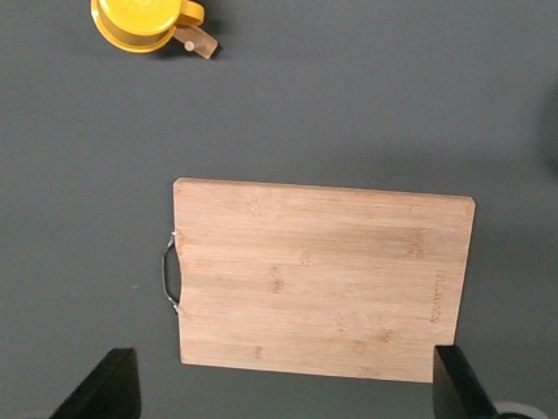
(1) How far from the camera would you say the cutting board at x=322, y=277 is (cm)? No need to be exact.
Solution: About 58 cm.
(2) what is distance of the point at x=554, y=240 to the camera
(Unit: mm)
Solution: The point at x=554, y=240 sits about 546 mm away.
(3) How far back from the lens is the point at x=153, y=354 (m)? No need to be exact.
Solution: Its depth is about 0.66 m.
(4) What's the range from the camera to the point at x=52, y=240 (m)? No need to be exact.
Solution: Somewhere near 0.62 m.
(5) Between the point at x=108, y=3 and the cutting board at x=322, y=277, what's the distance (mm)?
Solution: I'd say 352 mm.
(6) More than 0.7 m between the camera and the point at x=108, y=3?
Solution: no
